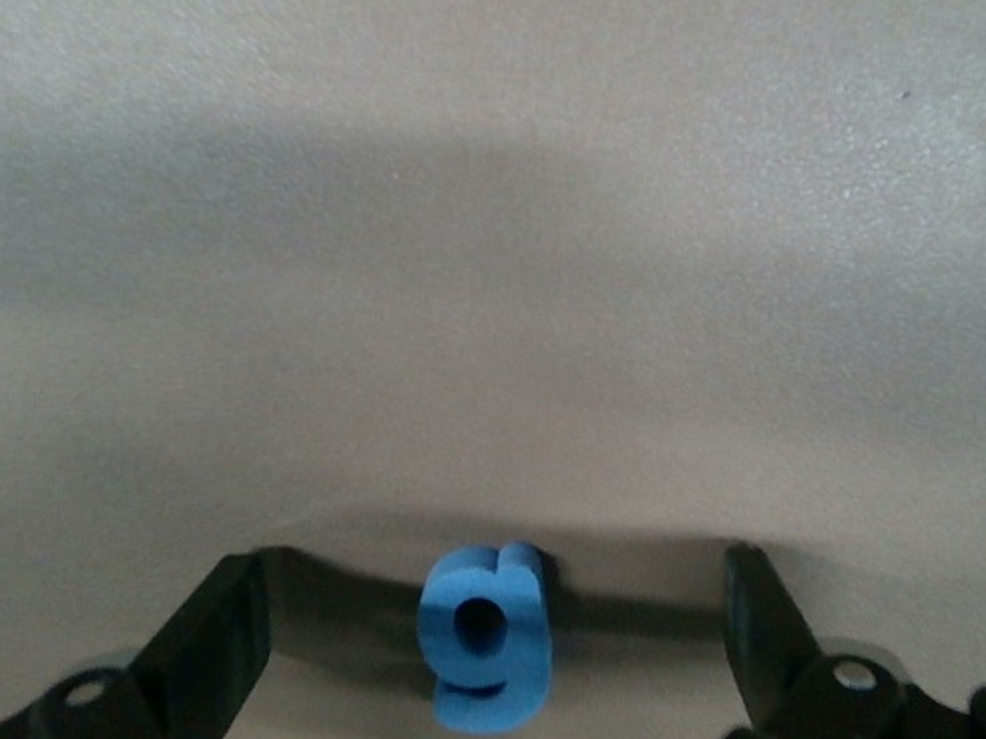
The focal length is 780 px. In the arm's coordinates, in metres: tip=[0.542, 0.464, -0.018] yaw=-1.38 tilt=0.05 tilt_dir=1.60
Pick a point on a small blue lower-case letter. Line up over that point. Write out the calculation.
Small blue lower-case letter: at (484, 615)
Going straight down, the gripper lands at: (497, 561)
Error right in the picture: about -0.001 m
Error up in the picture: about -0.004 m
Picture right, in the arm's axes = (cos(yaw), sin(yaw)) = (cos(-1.38), sin(-1.38)) = (0.190, -0.982)
Picture up, in the arm's axes = (-sin(yaw), cos(yaw)) = (0.982, 0.190)
Move = error right * picture right + error up * picture up = -0.001 * (0.190, -0.982) + (-0.004) * (0.982, 0.190) = (-0.004, 0.000) m
Target = tip + move = (0.542, 0.464) + (-0.004, 0.000) = (0.538, 0.464) m
Length of the move = sqrt((-0.004)^2 + 0.000^2) = 0.004 m
Lined up before the move (within 0.02 m)? 0.004 < 0.02, so yes
